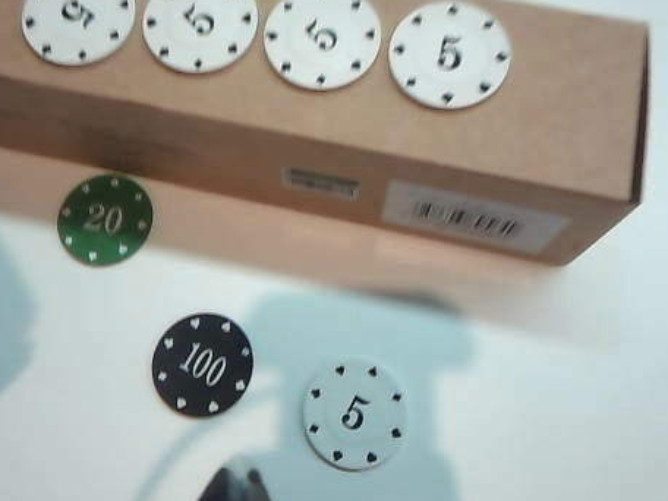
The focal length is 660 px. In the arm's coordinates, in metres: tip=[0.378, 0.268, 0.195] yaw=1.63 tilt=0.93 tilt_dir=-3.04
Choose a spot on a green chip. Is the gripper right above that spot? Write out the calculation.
Green chip: pixel (104, 219)
Where the gripper would land: (305, 475)
Error right in the picture ~ -0.083 m
Error up in the picture ~ 0.096 m
Picture right, in the arm's axes = (cos(yaw), sin(yaw)) = (cos(1.63), sin(1.63)) = (-0.059, 0.998)
Picture up, in the arm's axes = (-sin(yaw), cos(yaw)) = (-0.998, -0.059)
Move = error right * picture right + error up * picture up = -0.083 * (-0.059, 0.998) + 0.096 * (-0.998, -0.059) = (-0.091, -0.088) m
Target = tip + move = (0.378, 0.268) + (-0.091, -0.088) = (0.287, 0.180) m
Length of the move = sqrt((-0.091)**2 + (-0.088)**2) = 0.127 m
Lined up (within 0.02 m)? 0.127 >= 0.02, so no
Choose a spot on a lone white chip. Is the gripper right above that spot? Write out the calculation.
Lone white chip: pixel (356, 413)
Where the gripper would land: (305, 475)
Error right in the picture ~ 0.018 m
Error up in the picture ~ 0.021 m
Picture right, in the arm's axes = (cos(yaw), sin(yaw)) = (cos(1.63), sin(1.63)) = (-0.059, 0.998)
Picture up, in the arm's axes = (-sin(yaw), cos(yaw)) = (-0.998, -0.059)
Move = error right * picture right + error up * picture up = 0.018 * (-0.059, 0.998) + 0.021 * (-0.998, -0.059) = (-0.022, 0.017) m
Target = tip + move = (0.378, 0.268) + (-0.022, 0.017) = (0.356, 0.285) m
Length of the move = sqrt((-0.022)**2 + 0.017**2) = 0.028 m
Lined up (within 0.02 m)? 0.028 >= 0.02, so no
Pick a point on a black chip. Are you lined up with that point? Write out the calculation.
Black chip: pixel (202, 362)
Where the gripper would land: (305, 475)
Error right in the picture ~ -0.040 m
Error up in the picture ~ 0.038 m
Picture right, in the arm's axes = (cos(yaw), sin(yaw)) = (cos(1.63), sin(1.63)) = (-0.059, 0.998)
Picture up, in the arm's axes = (-sin(yaw), cos(yaw)) = (-0.998, -0.059)
Move = error right * picture right + error up * picture up = -0.040 * (-0.059, 0.998) + 0.038 * (-0.998, -0.059) = (-0.036, -0.042) m
Target = tip + move = (0.378, 0.268) + (-0.036, -0.042) = (0.342, 0.226) m
Length of the move = sqrt((-0.036)**2 + (-0.042)**2) = 0.055 m
Lined up (within 0.02 m)? 0.055 >= 0.02, so no
